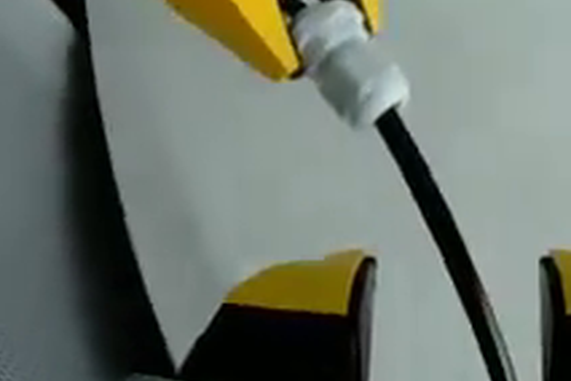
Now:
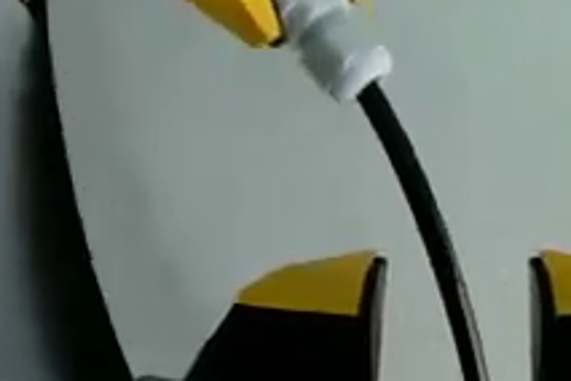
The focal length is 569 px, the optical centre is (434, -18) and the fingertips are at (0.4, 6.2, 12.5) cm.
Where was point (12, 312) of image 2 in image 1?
[56, 309]
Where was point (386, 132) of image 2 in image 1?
[403, 155]
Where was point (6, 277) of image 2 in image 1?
[49, 270]
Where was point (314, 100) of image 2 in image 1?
[338, 122]
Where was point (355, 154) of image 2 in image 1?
[382, 164]
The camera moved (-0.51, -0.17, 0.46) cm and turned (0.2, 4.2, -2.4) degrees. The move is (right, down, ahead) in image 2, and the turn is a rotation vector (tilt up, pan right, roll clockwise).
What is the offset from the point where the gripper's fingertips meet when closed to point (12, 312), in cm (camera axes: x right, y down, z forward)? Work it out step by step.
In image 1: (56, 309)
Lens distortion: too large to triangulate
Depth ≈ 16.4 cm
Right of the camera ≈ -18.4 cm
Down from the camera ≈ 14.4 cm
Offset = (right, down, depth) − fingertips = (-18.4, 14.4, 16.4) − (0.4, 6.2, 12.5) = (-18.8, 8.2, 3.9) cm
Would closing now pinch that exact spot? no
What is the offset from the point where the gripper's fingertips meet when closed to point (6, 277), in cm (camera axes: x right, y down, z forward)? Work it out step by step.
In image 1: (49, 270)
Lens distortion: too large to triangulate
Depth ≈ 17.5 cm
Right of the camera ≈ -19.3 cm
Down from the camera ≈ 13.3 cm
Offset = (right, down, depth) − fingertips = (-19.3, 13.3, 17.5) − (0.4, 6.2, 12.5) = (-19.7, 7.1, 5.0) cm
Would closing now pinch that exact spot? no
